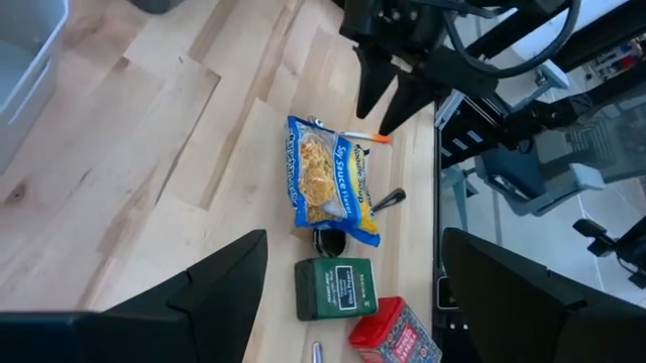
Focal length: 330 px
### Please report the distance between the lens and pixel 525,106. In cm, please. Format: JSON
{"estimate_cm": 72.3}

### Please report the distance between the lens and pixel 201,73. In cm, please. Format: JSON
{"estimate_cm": 35.5}

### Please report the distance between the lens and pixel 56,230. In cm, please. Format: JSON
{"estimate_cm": 23.7}

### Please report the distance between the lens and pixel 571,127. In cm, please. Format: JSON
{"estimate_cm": 67.4}

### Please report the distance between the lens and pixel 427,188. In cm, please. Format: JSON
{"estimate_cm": 52.8}

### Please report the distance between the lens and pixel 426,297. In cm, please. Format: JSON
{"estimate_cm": 43.8}

